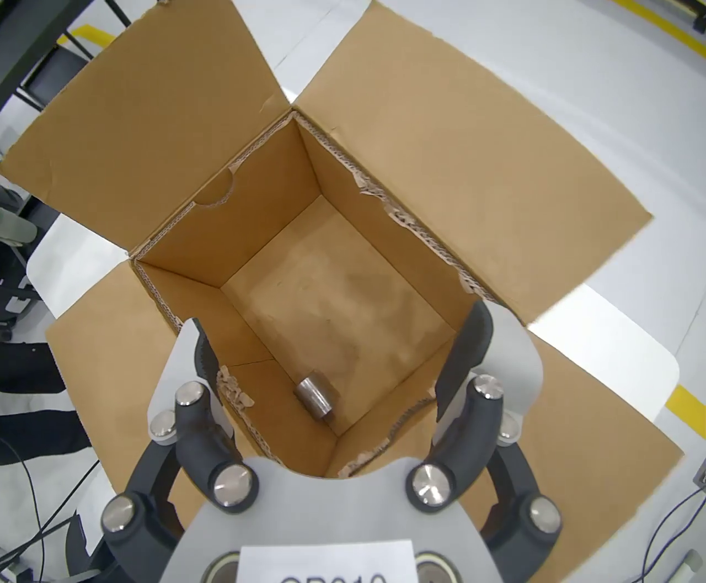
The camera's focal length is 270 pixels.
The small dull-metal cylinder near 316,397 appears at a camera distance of 34 cm.
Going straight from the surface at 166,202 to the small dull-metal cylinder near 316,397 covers 27 cm.
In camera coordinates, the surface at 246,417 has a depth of 23 cm.
